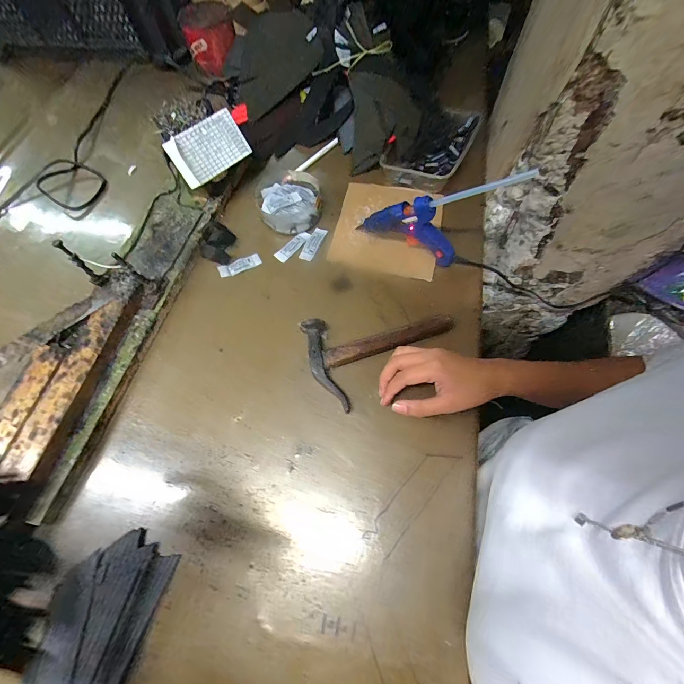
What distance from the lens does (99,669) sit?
291 mm

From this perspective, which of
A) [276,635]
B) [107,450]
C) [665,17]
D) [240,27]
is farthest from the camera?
[240,27]

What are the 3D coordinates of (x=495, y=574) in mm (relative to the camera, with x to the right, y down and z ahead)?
(107, 163, 226)

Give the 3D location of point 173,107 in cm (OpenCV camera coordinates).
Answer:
(-22.9, -31.7, 43.7)

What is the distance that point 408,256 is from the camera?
18.31 inches

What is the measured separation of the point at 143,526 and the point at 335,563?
20.5 centimetres

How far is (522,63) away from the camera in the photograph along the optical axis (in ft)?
1.629

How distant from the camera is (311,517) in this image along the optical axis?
1.113ft

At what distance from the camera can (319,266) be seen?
474 millimetres

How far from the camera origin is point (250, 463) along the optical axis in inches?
14.31

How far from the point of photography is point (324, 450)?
0.367 meters

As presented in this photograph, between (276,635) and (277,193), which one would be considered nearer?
(276,635)

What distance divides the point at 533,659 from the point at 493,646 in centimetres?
3.0

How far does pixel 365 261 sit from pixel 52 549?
1.572 feet

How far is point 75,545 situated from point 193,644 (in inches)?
6.13

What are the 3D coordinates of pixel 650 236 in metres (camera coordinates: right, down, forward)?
(0.373, -0.127, 0.390)

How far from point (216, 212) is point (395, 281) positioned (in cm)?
30.3

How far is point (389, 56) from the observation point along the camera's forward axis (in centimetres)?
51.7

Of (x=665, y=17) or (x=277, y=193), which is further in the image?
(x=277, y=193)

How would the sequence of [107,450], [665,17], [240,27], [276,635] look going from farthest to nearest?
[240,27], [107,450], [276,635], [665,17]

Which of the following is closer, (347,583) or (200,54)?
(347,583)

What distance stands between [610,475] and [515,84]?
2.094ft

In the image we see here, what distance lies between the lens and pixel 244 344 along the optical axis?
428 millimetres
